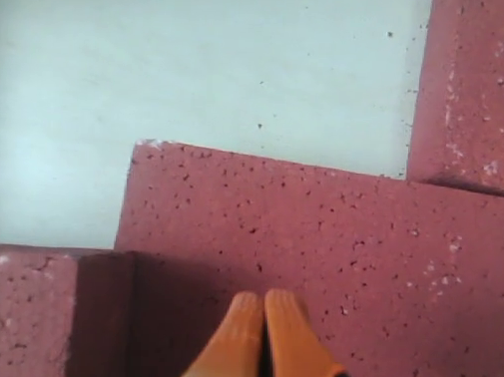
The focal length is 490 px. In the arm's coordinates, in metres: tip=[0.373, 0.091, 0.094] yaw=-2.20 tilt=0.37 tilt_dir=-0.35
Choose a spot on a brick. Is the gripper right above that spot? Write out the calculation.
Brick: at (41, 325)
Where the gripper would land: (282, 282)
Gap right in the picture ≈ -0.063 m
Gap up in the picture ≈ -0.005 m
Picture right, in the arm's axes = (cos(yaw), sin(yaw)) = (cos(-2.20), sin(-2.20)) = (-0.589, -0.808)
Picture up, in the arm's axes = (-sin(yaw), cos(yaw)) = (0.808, -0.589)
Move = gap right × picture right + gap up × picture up = -0.063 × (-0.589, -0.808) + (-0.005) × (0.808, -0.589) = (0.033, 0.054) m
Goal = tip + move = (0.373, 0.091) + (0.033, 0.054) = (0.406, 0.145) m
Length of the move = √(0.033² + 0.054²) = 0.063 m
Lined up (within 0.02 m)? 0.063 ≥ 0.02, so no
